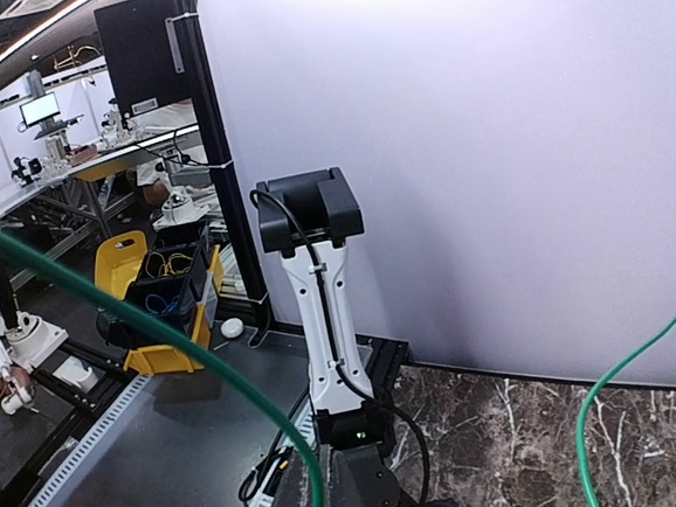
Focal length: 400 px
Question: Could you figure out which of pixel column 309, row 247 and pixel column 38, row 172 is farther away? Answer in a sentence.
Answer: I'd go with pixel column 38, row 172.

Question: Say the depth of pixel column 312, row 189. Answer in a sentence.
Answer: It's roughly 396 mm from the lens.

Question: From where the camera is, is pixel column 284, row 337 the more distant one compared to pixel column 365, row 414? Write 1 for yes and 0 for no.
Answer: 1

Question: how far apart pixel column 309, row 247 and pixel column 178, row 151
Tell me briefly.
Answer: Around 597 mm.

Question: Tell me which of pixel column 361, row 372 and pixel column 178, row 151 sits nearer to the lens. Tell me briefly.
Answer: Pixel column 361, row 372.

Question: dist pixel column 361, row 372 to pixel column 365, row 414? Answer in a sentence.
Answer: I get 48 mm.

